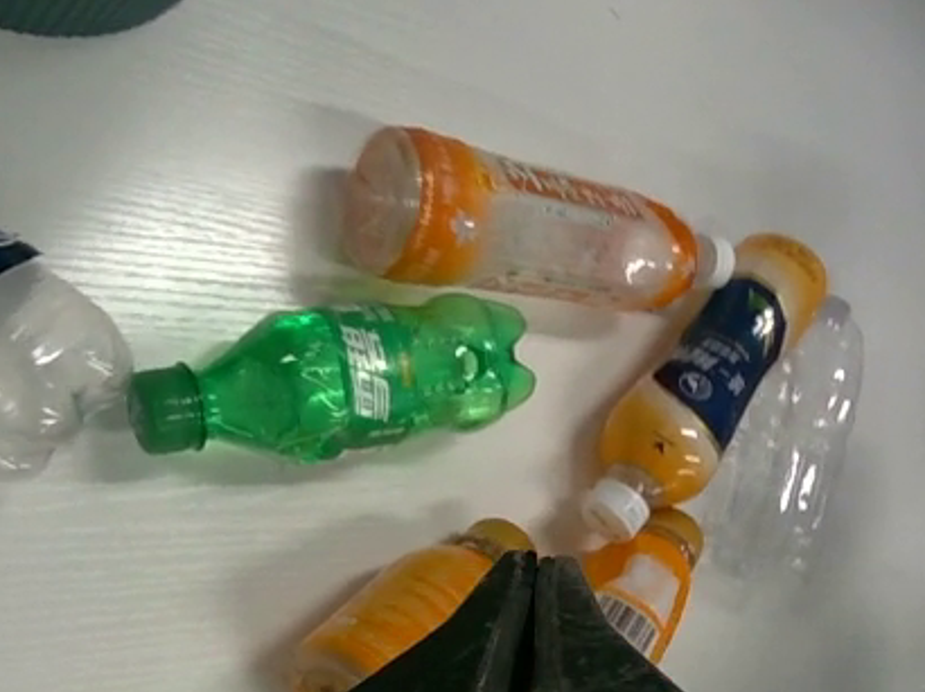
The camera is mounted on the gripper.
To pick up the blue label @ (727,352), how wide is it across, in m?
0.048 m
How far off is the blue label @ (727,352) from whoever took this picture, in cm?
47.3 cm
